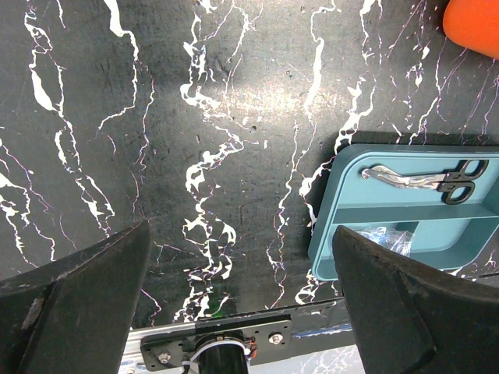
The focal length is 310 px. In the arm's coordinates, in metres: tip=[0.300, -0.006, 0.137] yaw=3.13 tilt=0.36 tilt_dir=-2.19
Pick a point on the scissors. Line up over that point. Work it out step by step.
Scissors: at (447, 182)
Going straight down, the gripper lands at: (211, 133)
Gap right in the picture: about 0.243 m
Gap up in the picture: about -0.070 m
Picture right, in the arm's axes = (cos(yaw), sin(yaw)) = (cos(3.13), sin(3.13)) = (-1.000, 0.012)
Picture up, in the arm's axes = (-sin(yaw), cos(yaw)) = (-0.012, -1.000)
Move = gap right * picture right + gap up * picture up = 0.243 * (-1.000, 0.012) + (-0.070) * (-0.012, -1.000) = (-0.242, 0.073) m
Goal = tip + move = (0.300, -0.006) + (-0.242, 0.073) = (0.058, 0.067) m
Length of the move = sqrt((-0.242)^2 + 0.073^2) = 0.253 m
Lined up already (within 0.02 m)? 0.253 >= 0.02, so no
